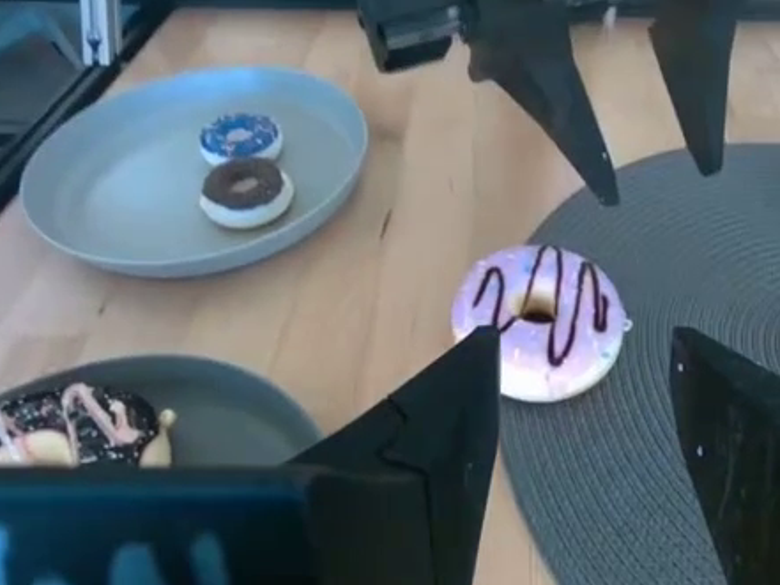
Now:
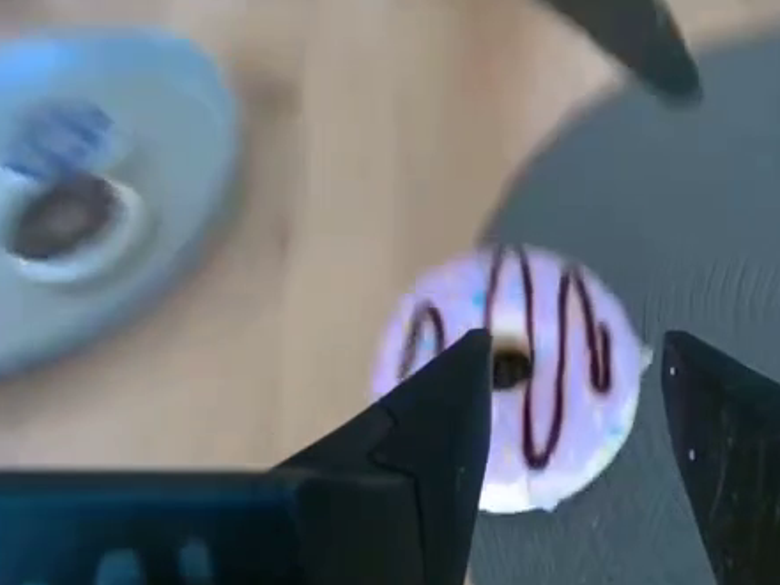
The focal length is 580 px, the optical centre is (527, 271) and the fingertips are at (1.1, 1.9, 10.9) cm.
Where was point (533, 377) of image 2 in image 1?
[557, 317]
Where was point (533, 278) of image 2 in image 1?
[563, 261]
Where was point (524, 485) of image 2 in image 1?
[544, 375]
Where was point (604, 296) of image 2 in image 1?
[606, 280]
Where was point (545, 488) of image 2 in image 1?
[558, 381]
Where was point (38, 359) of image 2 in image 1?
[207, 271]
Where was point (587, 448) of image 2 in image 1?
[588, 359]
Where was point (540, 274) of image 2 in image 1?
[568, 260]
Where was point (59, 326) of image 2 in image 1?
[225, 252]
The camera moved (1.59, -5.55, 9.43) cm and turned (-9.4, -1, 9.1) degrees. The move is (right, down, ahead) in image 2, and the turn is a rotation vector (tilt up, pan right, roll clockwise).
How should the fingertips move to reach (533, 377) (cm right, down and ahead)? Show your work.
Same point in image 1: (557, 317)
Lens distortion: small
Without the rotation = (557, 317) rotated by (9.4, 1, -9.1) degrees = (567, 216)
Shift in y = 216 - 377 = -161 px
Pixels from centre = 216 - 271 = -55 px
Depth = (focal length * move down - pixels from centre * move ahead) / shift = (580 * (-5.55) - (-55) * 9.43) / (-161) = (-3219 - (-518.65)) / (-161) = -2700.35 / (-161) = 16.8 cm
Right of the camera = (x - centre x) * depth / focal length = (533 - 527) * 16.8 / 580 = 0.2 cm
Down from the camera = (y - centre y) * depth / focal length = (377 - 271) * 16.8 / 580 = 3.1 cm
Offset = (right, down, depth) - fingertips = (0.2, 3.1, 16.8) - (1.1, 1.9, 10.9) = (-0.9, 1.2, 5.9) cm
Is that point where the fingertips would close? no
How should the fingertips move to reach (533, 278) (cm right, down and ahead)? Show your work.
Same point in image 1: (563, 261)
Lens distortion: small
Without the rotation = (563, 261) rotated by (9.4, 1, -9.1) degrees = (564, 158)
Shift in y = 158 - 278 = -120 px
Pixels from centre = 158 - 271 = -113 px
Depth = (focal length * move down - pixels from centre * move ahead) / shift = (580 * (-5.55) - (-113) * 9.43) / (-120) = (-3219 - (-1065.59)) / (-120) = -2153.41 / (-120) = 17.9 cm
Right of the camera = (x - centre x) * depth / focal length = (533 - 527) * 17.9 / 580 = 0.2 cm
Down from the camera = (y - centre y) * depth / focal length = (278 - 271) * 17.9 / 580 = 0.2 cm
Offset = (right, down, depth) - fingertips = (0.2, 0.2, 17.9) - (1.1, 1.9, 10.9) = (-0.9, -1.7, 7.0) cm
Is that point where the fingertips would close? no
